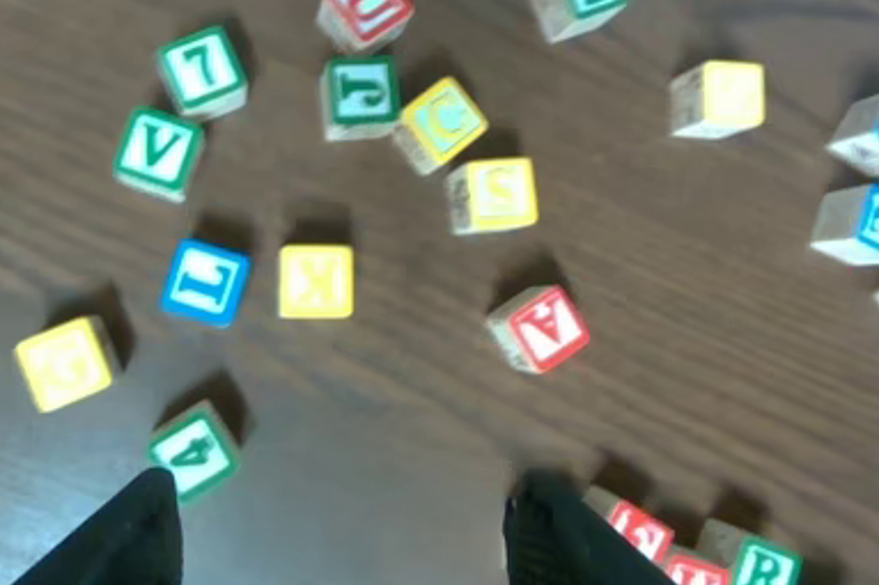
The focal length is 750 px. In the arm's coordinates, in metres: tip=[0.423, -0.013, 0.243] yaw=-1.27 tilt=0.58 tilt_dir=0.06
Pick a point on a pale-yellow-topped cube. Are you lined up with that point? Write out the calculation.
Pale-yellow-topped cube: at (315, 297)
Spot straight below the gripper: (249, 377)
Offset right in the image ≈ 0.026 m
Offset up in the image ≈ 0.036 m
Image right, in the arm's axes = (cos(yaw), sin(yaw)) = (cos(-1.27), sin(-1.27)) = (0.296, -0.955)
Image up, in the arm's axes = (-sin(yaw), cos(yaw)) = (0.955, 0.296)
Move = offset right × image right + offset up × image up = 0.026 × (0.296, -0.955) + 0.036 × (0.955, 0.296) = (0.042, -0.014) m
Target = tip + move = (0.423, -0.013) + (0.042, -0.014) = (0.465, -0.027) m
Length of the move = √(0.042² + (-0.014)²) = 0.044 m
Lined up (within 0.02 m)? 0.044 ≥ 0.02, so no
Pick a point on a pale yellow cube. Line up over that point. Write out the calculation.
Pale yellow cube: at (717, 95)
Spot straight below the gripper: (249, 377)
Offset right in the image ≈ 0.213 m
Offset up in the image ≈ 0.134 m
Image right, in the arm's axes = (cos(yaw), sin(yaw)) = (cos(-1.27), sin(-1.27)) = (0.296, -0.955)
Image up, in the arm's axes = (-sin(yaw), cos(yaw)) = (0.955, 0.296)
Move = offset right × image right + offset up × image up = 0.213 × (0.296, -0.955) + 0.134 × (0.955, 0.296) = (0.191, -0.164) m
Target = tip + move = (0.423, -0.013) + (0.191, -0.164) = (0.614, -0.177) m
Length of the move = √(0.191² + (-0.164)²) = 0.252 m
Lined up before moving (within 0.02 m)? 0.252 ≥ 0.02, so no
